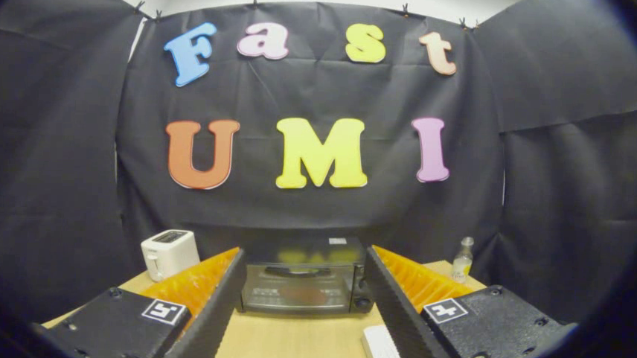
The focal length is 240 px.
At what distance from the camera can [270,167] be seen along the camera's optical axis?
2.934 feet

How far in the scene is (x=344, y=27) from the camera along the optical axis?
3.086ft

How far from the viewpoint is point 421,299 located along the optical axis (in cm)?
8.6

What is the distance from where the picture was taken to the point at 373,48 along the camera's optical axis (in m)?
0.952

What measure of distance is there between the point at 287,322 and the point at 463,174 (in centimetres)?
96.2

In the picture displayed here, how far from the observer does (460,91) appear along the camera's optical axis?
948 mm

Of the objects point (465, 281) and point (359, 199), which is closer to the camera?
point (465, 281)

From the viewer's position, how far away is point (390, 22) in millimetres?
966

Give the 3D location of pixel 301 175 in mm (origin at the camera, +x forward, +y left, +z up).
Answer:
(906, 66, 16)

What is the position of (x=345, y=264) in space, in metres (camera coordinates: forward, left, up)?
(0.507, -0.062, -0.222)

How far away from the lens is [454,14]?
38.72 inches

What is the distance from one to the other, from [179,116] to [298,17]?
784mm

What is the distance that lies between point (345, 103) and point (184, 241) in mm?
860

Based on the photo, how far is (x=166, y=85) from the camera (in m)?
0.823

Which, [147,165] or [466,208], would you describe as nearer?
[147,165]

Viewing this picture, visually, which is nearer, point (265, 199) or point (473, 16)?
point (265, 199)

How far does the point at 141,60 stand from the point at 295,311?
4.206ft

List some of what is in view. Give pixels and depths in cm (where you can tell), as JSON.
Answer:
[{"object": "small clear bottle", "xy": [462, 259]}, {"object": "light wooden table", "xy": [286, 354]}, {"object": "toaster oven", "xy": [304, 277], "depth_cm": 51.2}, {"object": "white pop-up toaster", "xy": [170, 252], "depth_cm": 57.6}]
